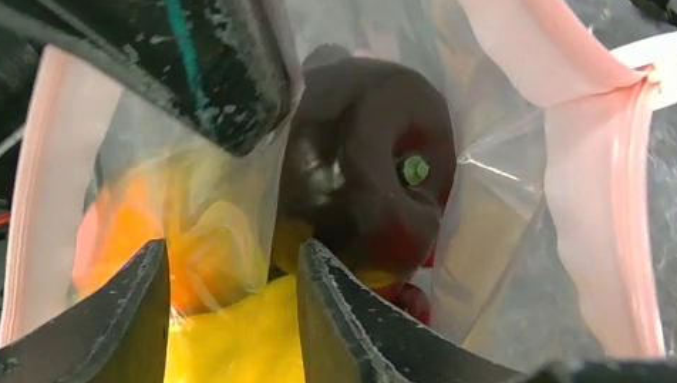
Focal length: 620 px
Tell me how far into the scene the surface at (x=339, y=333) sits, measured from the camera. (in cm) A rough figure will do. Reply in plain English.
Looks like 9 cm.
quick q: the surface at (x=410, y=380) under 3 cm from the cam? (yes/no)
no
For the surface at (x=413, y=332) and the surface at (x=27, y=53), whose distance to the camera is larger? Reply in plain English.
The surface at (x=27, y=53) sits farther back.
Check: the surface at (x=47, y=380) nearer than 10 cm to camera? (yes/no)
yes
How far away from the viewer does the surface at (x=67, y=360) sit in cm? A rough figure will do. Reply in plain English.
Approximately 7 cm.
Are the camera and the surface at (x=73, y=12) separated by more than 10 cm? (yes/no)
no
